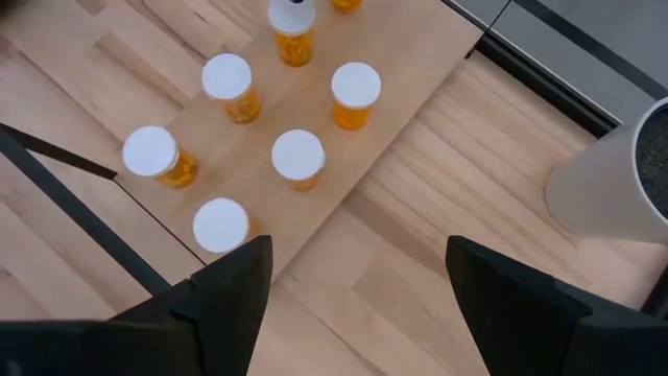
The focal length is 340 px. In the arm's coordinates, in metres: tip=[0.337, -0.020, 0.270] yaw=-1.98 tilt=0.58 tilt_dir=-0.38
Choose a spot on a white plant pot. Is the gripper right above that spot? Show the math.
White plant pot: at (601, 207)
Where the gripper would land: (345, 260)
Offset right in the picture: about 0.242 m
Offset up in the picture: about 0.048 m
Picture right, in the arm's axes = (cos(yaw), sin(yaw)) = (cos(-1.98), sin(-1.98)) = (-0.398, -0.917)
Picture up, in the arm's axes = (-sin(yaw), cos(yaw)) = (0.917, -0.398)
Move = offset right * picture right + offset up * picture up = 0.242 * (-0.398, -0.917) + 0.048 * (0.917, -0.398) = (-0.052, -0.241) m
New position = tip + move = (0.337, -0.020) + (-0.052, -0.241) = (0.285, -0.261) m
Distance to move = sqrt((-0.052)^2 + (-0.241)^2) = 0.247 m
Lined up (within 0.02 m)? 0.247 >= 0.02, so no
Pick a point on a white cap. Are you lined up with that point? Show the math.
White cap: at (356, 79)
Where the gripper would land: (345, 260)
Offset right in the picture: about 0.009 m
Offset up in the picture: about 0.161 m
Picture right, in the arm's axes = (cos(yaw), sin(yaw)) = (cos(-1.98), sin(-1.98)) = (-0.398, -0.917)
Picture up, in the arm's axes = (-sin(yaw), cos(yaw)) = (0.917, -0.398)
Move = offset right * picture right + offset up * picture up = 0.009 * (-0.398, -0.917) + 0.161 * (0.917, -0.398) = (0.144, -0.072) m
New position = tip + move = (0.337, -0.020) + (0.144, -0.072) = (0.481, -0.092) m
Distance to move = sqrt(0.144^2 + (-0.072)^2) = 0.161 m
Lined up (within 0.02 m)? 0.161 >= 0.02, so no
